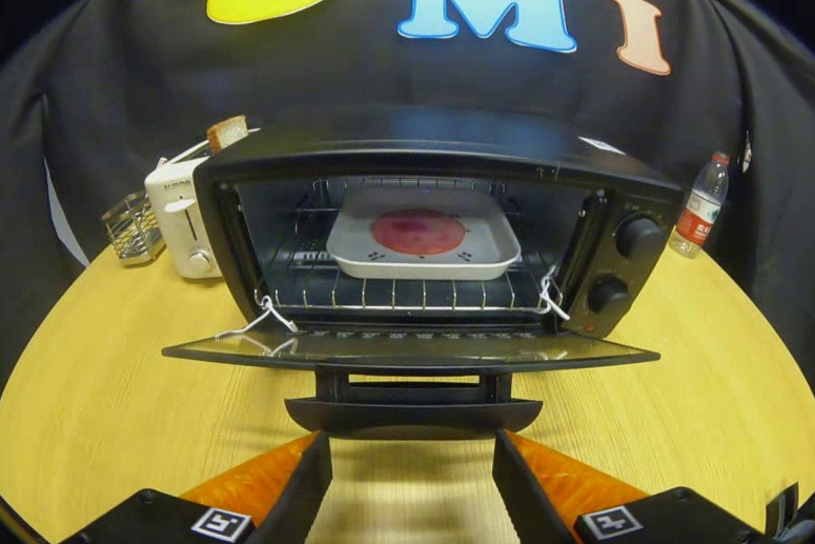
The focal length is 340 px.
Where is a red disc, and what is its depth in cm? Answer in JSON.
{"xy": [415, 232], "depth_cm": 28.1}
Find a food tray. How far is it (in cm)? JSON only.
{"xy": [481, 255], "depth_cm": 25.7}
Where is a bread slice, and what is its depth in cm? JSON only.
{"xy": [233, 134], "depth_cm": 30.5}
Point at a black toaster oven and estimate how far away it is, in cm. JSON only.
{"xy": [373, 305], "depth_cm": 22.9}
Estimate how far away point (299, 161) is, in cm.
13.6
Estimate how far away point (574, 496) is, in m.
0.09
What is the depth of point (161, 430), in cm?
19.2
